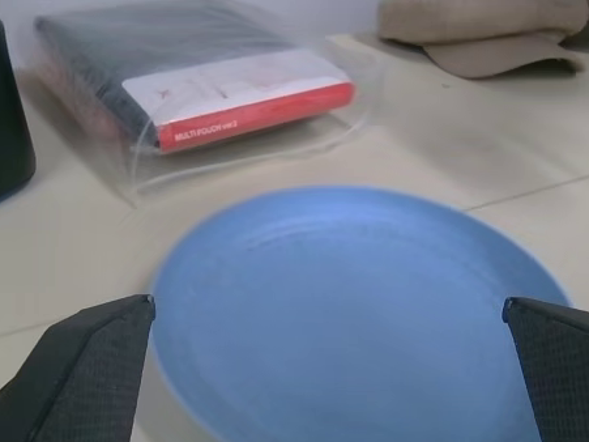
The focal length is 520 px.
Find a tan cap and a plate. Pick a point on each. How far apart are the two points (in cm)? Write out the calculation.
Tan cap: pixel (487, 29), depth ≈ 53.8 cm
Plate: pixel (331, 336), depth ≈ 24.4 cm
Difference across the image ≈ 34.3 cm
Depth difference = 53.8 - 24.4 = 29.4 cm
Distance = √(difference across the image² + depth difference²) = √(34.3² + 29.4²) = 45.2 cm
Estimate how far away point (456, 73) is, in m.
0.552
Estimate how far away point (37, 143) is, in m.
0.408
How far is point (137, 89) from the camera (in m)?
0.347
